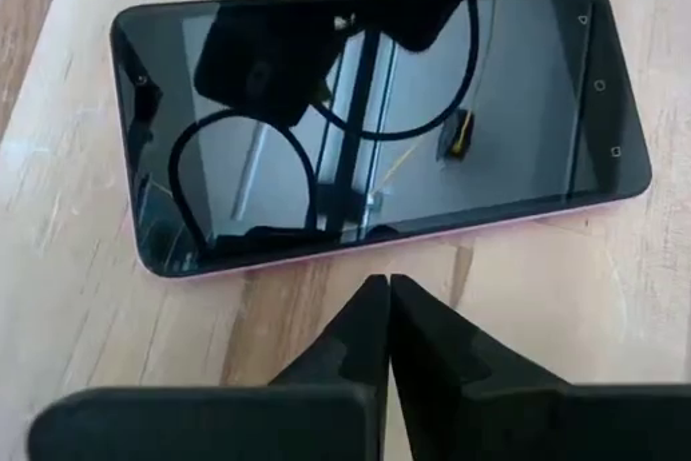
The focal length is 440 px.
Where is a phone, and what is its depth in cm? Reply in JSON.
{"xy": [348, 120], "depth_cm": 11.9}
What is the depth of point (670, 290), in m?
0.14
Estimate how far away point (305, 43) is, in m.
0.12
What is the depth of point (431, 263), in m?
0.12
